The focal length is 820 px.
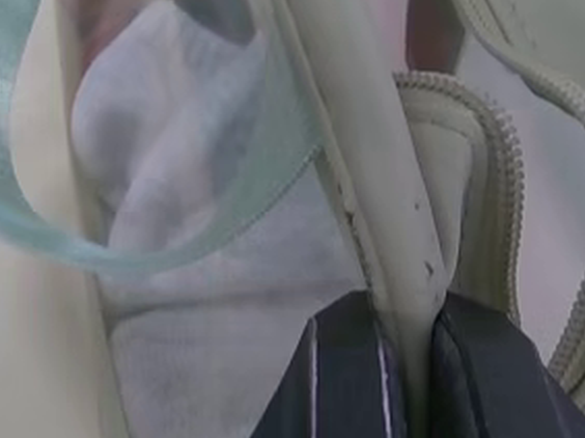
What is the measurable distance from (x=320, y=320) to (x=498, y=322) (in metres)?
0.018

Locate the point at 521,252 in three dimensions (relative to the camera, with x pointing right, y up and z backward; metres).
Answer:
(0.028, -0.004, -0.098)

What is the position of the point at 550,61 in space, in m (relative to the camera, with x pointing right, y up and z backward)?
(0.037, 0.023, -0.118)

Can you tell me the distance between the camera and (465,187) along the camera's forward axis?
3.73 inches

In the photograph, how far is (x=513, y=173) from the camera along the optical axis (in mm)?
95

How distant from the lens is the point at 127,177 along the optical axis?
0.754 feet

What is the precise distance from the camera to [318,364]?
0.247ft

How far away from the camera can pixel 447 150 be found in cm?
9.6

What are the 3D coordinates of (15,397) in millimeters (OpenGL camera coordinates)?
(-73, -47, -217)

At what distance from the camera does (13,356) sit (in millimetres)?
223

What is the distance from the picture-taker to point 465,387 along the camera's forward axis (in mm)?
72

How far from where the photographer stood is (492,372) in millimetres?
73

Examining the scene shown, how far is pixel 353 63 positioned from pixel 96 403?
0.505 feet

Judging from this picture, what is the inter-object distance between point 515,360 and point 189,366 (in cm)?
12.6

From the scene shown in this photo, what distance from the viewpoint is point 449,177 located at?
0.095 m
